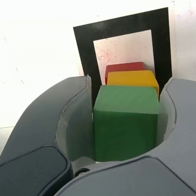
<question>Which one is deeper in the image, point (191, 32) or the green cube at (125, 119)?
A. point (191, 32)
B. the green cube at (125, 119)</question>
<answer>A.</answer>
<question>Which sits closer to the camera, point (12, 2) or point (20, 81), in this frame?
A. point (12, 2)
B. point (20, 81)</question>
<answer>A.</answer>
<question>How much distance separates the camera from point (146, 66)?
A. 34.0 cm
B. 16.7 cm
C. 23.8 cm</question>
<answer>C.</answer>
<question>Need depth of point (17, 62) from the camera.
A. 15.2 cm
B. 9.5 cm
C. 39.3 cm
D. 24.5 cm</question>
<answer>D.</answer>
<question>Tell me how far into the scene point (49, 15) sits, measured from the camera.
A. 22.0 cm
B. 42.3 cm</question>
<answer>A.</answer>
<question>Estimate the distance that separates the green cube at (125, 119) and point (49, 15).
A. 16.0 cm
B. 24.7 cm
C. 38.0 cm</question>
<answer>A.</answer>
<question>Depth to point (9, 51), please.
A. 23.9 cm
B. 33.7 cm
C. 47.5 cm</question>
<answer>A.</answer>
